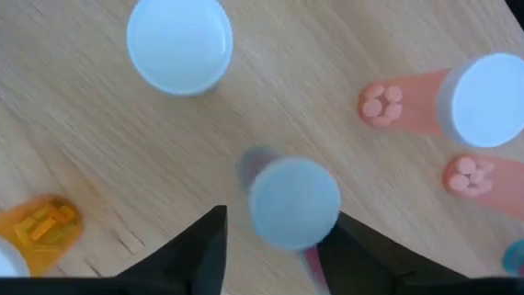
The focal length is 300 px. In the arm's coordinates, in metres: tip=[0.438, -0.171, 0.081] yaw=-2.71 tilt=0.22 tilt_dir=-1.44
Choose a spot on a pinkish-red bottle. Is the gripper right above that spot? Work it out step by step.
Pinkish-red bottle: at (294, 202)
Going straight down, the gripper lands at: (272, 217)
Error right in the picture ≈ 0.003 m
Error up in the picture ≈ 0.011 m
Picture right, in the arm's axes = (cos(yaw), sin(yaw)) = (cos(-2.71), sin(-2.71)) = (-0.908, -0.418)
Picture up, in the arm's axes = (-sin(yaw), cos(yaw)) = (0.418, -0.908)
Move = error right × picture right + error up × picture up = 0.003 × (-0.908, -0.418) + 0.011 × (0.418, -0.908) = (0.002, -0.011) m
Target = tip + move = (0.438, -0.171) + (0.002, -0.011) = (0.440, -0.182) m
Distance to move = √(0.002² + (-0.011)²) = 0.011 m
Lined up (within 0.02 m)? 0.011 < 0.02, so yes
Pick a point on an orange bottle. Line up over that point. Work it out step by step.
Orange bottle: at (29, 225)
Going straight down, the gripper lands at: (272, 217)
Error right in the picture ≈ -0.118 m
Error up in the picture ≈ -0.020 m
Picture right, in the arm's axes = (cos(yaw), sin(yaw)) = (cos(-2.71), sin(-2.71)) = (-0.908, -0.418)
Picture up, in the arm's axes = (-sin(yaw), cos(yaw)) = (0.418, -0.908)
Move = error right × picture right + error up × picture up = -0.118 × (-0.908, -0.418) + (-0.020) × (0.418, -0.908) = (0.099, 0.067) m
Target = tip + move = (0.438, -0.171) + (0.099, 0.067) = (0.537, -0.104) m
Distance to move = √(0.099² + 0.067²) = 0.120 m
Lined up before moving (within 0.02 m)? 0.120 ≥ 0.02, so no
